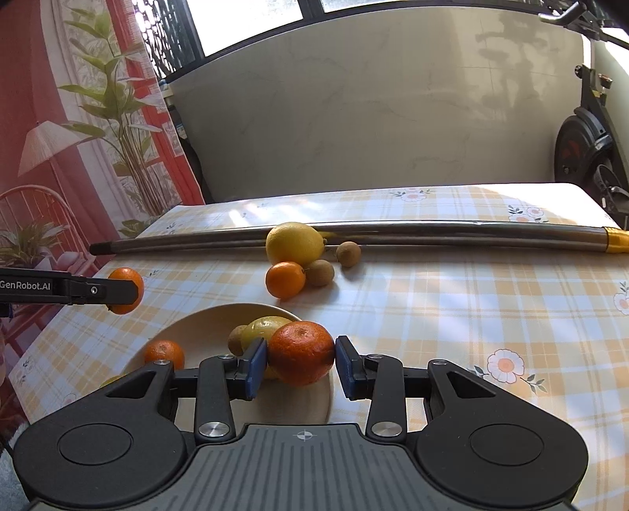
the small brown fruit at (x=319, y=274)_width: 2.9 centimetres
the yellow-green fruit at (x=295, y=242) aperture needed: 4.2 centimetres
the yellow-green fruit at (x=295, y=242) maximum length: 6.2 centimetres
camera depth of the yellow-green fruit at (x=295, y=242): 30.1 centimetres
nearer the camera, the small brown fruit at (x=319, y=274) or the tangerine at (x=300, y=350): the tangerine
